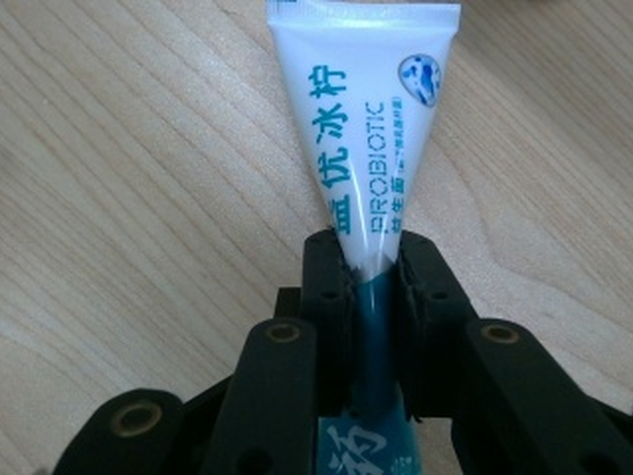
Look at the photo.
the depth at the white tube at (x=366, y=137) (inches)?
3.4 in
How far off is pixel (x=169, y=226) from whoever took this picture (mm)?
122 mm
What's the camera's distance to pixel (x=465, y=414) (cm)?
7.2 cm
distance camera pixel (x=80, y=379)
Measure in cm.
12.1 cm
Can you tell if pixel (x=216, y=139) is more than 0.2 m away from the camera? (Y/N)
N
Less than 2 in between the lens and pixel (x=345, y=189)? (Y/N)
N
